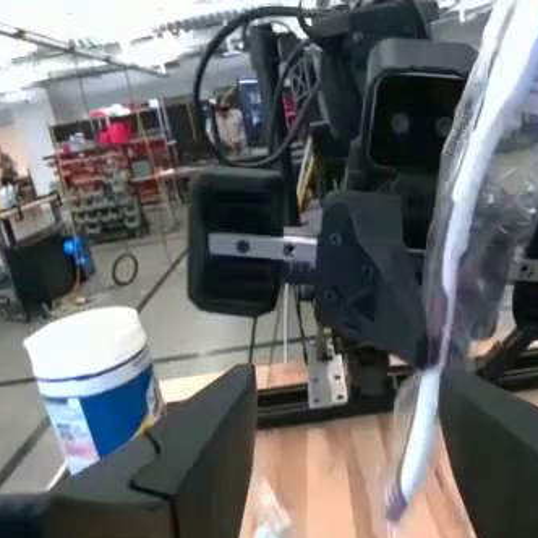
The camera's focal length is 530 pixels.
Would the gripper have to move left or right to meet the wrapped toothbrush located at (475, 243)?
right

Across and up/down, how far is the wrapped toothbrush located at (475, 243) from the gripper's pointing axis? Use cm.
right: 3.3 cm and up: 2.3 cm

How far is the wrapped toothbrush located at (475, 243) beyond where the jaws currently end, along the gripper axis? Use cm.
3.0 cm

